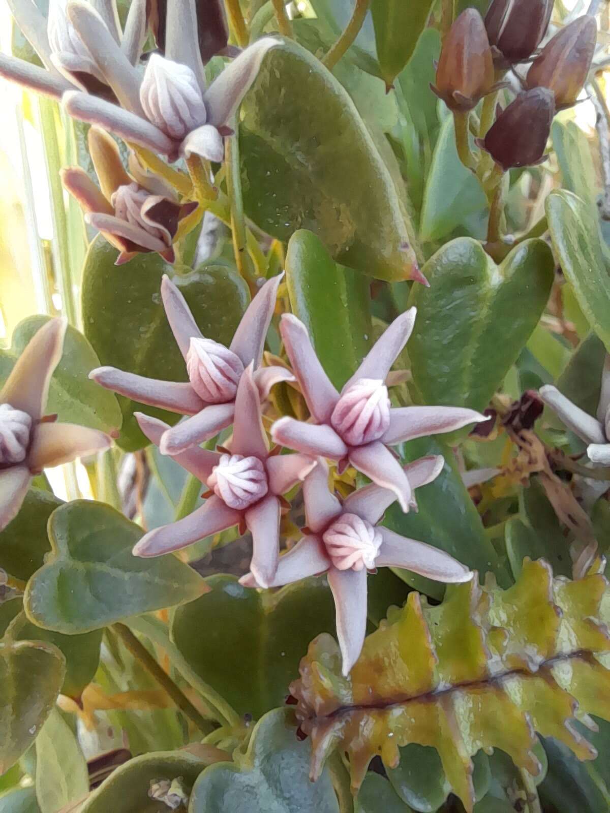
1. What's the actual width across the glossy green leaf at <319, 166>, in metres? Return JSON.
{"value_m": 0.018}
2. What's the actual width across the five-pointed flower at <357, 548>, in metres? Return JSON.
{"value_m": 0.025}
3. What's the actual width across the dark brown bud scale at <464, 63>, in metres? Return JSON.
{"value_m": 0.007}
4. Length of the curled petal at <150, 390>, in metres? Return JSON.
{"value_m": 0.013}
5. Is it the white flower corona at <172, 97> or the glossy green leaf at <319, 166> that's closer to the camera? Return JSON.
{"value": "white flower corona"}
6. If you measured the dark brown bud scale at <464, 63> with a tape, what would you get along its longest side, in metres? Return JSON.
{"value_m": 0.013}
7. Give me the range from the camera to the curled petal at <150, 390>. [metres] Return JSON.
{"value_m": 0.116}
